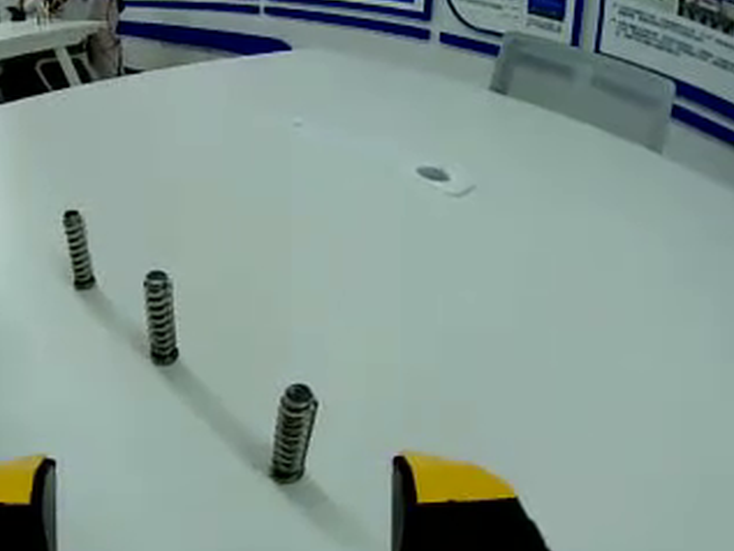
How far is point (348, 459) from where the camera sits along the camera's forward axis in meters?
0.233

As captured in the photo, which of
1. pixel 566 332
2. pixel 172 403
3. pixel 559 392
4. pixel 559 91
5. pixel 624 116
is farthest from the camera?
pixel 559 91

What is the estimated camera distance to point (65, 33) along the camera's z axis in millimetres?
1737

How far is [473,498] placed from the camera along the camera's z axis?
9.2 cm

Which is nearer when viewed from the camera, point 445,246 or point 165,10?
point 445,246

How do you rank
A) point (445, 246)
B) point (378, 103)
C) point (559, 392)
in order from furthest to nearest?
point (378, 103) → point (445, 246) → point (559, 392)

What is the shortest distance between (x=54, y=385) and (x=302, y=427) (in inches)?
5.84

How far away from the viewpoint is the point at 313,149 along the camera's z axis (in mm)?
578

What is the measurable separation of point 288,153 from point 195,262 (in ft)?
0.822

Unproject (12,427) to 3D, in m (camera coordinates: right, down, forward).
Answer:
(-0.176, 0.086, 0.196)

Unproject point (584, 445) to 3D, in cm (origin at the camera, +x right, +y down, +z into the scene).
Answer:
(13.5, 10.0, 26.0)

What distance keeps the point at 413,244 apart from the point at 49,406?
306mm

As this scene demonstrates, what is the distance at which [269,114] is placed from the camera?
0.680 m

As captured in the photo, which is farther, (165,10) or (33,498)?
(165,10)

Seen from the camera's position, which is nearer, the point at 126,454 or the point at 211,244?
the point at 126,454

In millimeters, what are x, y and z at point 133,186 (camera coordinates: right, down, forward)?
(-231, -89, 440)

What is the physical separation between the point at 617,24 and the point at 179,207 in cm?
204.5

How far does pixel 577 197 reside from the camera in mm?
576

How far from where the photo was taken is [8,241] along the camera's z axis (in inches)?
12.84

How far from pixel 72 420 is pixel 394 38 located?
2.536 meters

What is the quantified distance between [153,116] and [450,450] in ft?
1.988

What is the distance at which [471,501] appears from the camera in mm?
91

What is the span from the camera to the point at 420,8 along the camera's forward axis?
219.0 centimetres
